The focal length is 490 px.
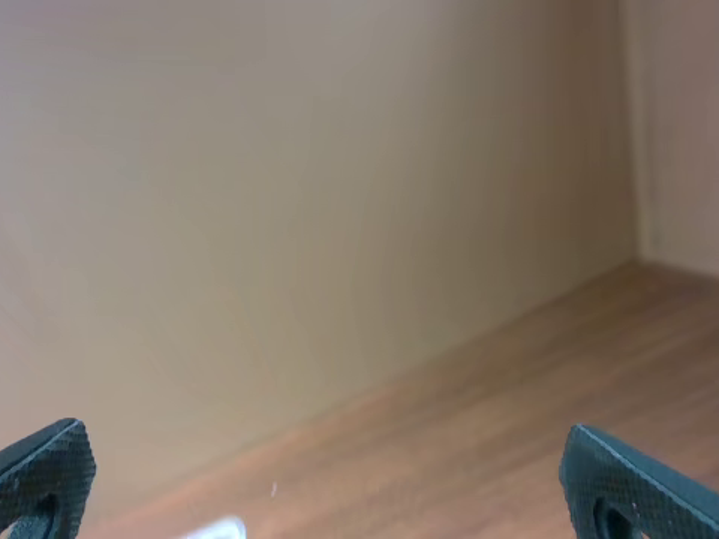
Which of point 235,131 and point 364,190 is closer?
point 235,131

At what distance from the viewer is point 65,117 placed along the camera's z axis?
47.4 centimetres

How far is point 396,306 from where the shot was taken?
66.8 cm

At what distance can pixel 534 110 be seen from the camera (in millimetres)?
636

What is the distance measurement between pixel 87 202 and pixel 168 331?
0.178 meters

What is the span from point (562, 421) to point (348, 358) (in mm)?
277

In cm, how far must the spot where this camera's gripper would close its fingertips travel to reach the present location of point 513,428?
48.4

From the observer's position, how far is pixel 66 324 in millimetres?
545

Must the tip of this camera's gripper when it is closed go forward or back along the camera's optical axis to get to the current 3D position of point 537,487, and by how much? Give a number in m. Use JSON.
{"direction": "forward", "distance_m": 0.354}

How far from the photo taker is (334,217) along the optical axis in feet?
1.977

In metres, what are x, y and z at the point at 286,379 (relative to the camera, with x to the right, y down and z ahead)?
(-0.099, 0.149, 0.654)

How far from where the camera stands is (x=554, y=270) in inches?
28.62

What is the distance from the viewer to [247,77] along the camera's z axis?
20.39 inches

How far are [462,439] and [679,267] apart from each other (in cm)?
41.4

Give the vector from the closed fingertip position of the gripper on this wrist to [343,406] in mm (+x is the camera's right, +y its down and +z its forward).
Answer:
(-17, 160, 598)

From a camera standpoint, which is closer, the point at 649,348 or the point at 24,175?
the point at 24,175

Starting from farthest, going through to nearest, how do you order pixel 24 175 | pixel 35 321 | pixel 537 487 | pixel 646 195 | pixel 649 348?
pixel 646 195
pixel 649 348
pixel 35 321
pixel 24 175
pixel 537 487

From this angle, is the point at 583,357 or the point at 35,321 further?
the point at 583,357

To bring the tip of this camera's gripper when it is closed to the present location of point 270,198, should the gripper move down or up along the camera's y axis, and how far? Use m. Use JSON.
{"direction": "up", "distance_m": 0.119}

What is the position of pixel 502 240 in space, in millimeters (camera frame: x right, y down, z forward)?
(196, -40, 685)

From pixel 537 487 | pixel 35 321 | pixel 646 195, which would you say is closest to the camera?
pixel 537 487

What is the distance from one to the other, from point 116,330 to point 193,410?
0.150 meters

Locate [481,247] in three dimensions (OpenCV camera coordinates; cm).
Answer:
(16.6, -3.0, 67.9)

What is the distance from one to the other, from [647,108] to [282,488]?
67.0 centimetres

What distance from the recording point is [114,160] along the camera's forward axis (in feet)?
1.648

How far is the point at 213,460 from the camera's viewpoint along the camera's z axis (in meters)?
0.659

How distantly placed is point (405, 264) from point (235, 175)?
248 millimetres
